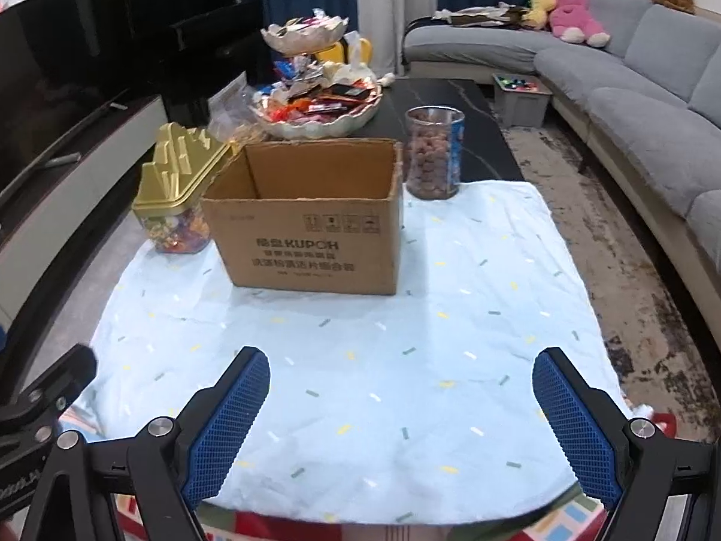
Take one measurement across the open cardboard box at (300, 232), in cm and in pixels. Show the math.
True size ~ 20.8 cm
Endpoints: (299, 291), (303, 141)
Size in the image = sqrt((303 - 299)**2 + (291 - 141)**2) = 150 px
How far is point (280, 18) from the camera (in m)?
2.299
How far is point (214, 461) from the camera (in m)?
0.071
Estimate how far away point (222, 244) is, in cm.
43.4
